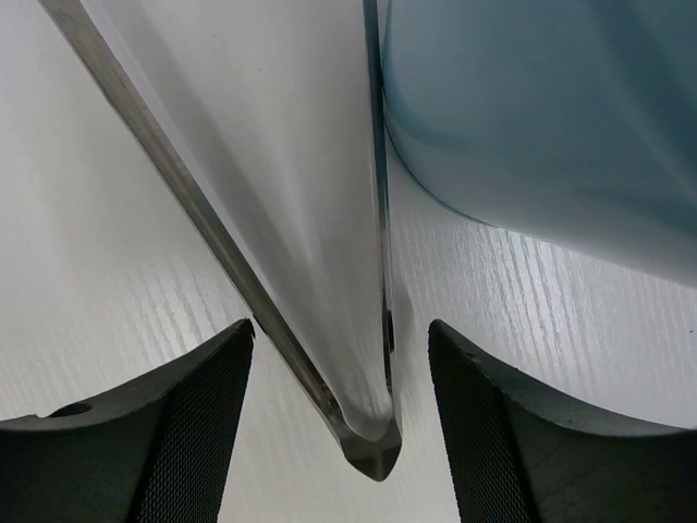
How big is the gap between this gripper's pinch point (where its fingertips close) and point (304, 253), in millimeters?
32

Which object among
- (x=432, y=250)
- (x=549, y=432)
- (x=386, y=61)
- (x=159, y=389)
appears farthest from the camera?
(x=432, y=250)

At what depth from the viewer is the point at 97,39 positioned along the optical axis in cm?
15.4

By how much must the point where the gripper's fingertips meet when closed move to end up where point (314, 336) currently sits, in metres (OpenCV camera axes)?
(-0.010, 0.008, 0.020)

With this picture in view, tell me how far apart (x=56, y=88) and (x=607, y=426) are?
0.644 ft

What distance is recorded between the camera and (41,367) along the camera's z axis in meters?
0.175

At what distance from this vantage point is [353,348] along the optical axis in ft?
0.555

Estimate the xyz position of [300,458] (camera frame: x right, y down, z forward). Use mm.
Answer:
(-20, 81, 178)

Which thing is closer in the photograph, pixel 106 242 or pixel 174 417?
pixel 174 417

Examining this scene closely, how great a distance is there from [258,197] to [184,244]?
3.5 cm

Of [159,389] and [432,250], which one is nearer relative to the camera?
[159,389]

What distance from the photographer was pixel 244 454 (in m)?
0.178

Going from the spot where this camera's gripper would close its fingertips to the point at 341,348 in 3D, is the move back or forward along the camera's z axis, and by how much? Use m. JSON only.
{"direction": "forward", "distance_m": 0.020}

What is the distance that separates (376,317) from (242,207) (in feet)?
0.218

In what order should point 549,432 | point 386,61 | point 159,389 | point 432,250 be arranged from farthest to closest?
1. point 432,250
2. point 386,61
3. point 159,389
4. point 549,432

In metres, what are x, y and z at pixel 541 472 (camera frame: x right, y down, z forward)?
(0.029, 0.031, 0.062)

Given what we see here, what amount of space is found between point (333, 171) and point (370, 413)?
3.83 inches

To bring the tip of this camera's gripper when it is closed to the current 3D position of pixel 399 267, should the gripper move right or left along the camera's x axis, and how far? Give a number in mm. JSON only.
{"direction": "right", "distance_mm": 23}

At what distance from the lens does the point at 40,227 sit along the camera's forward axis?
165 millimetres

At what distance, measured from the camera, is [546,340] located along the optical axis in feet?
0.546

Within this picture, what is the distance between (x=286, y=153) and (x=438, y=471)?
0.142 m

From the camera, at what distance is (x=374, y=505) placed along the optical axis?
180mm

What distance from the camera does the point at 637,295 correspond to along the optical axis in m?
0.162

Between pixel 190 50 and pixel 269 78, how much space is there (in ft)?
0.100

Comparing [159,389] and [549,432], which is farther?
[159,389]

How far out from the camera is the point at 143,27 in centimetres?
15.3

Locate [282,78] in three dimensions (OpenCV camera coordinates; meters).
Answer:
(-0.024, -0.067, 0.154)
